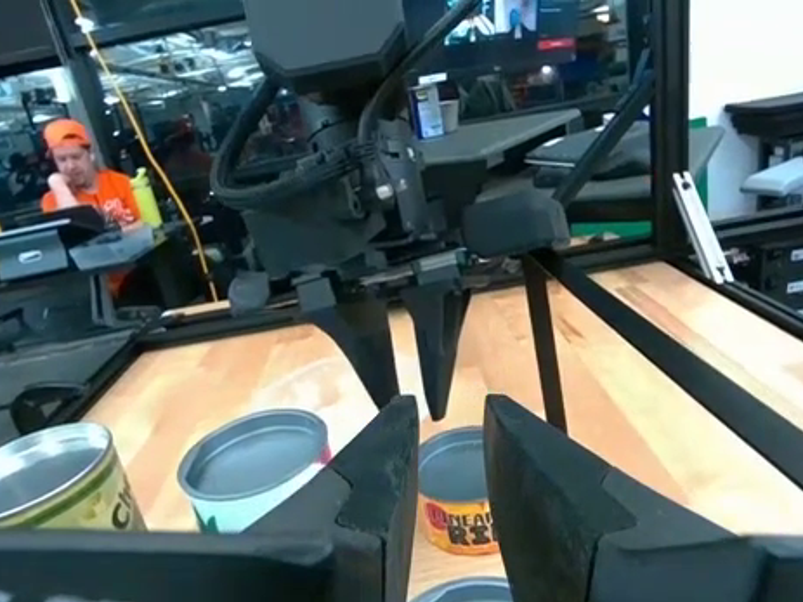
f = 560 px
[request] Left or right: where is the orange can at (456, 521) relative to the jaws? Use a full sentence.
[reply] From the hand's current position, the orange can at (456, 521) is to the right.
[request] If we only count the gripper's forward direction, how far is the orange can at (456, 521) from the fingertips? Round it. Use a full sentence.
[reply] Looking down the gripper's axis, the fingertips are behind the orange can at (456, 521) by 0.13 metres.
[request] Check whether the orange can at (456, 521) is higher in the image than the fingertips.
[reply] No.
